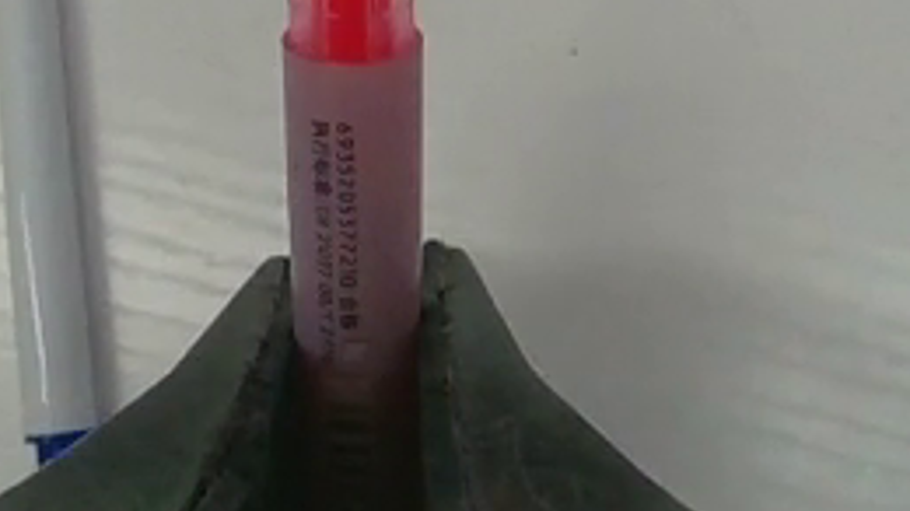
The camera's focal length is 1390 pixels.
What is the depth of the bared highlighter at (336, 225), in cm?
11.0
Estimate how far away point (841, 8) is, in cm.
17.9
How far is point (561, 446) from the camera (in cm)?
9.0
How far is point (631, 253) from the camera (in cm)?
18.0
